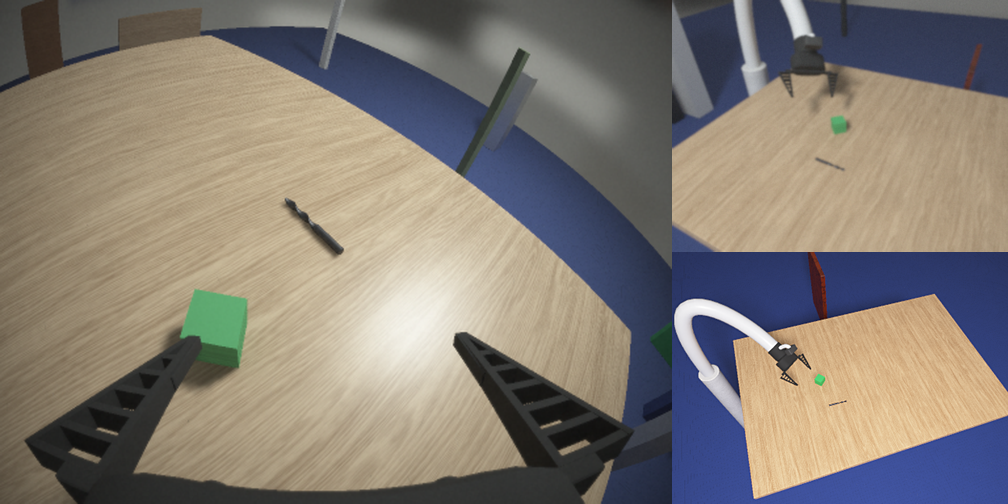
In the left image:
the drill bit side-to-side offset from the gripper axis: left 0.9 cm
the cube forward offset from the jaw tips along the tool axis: 5.2 cm
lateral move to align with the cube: left 6.2 cm
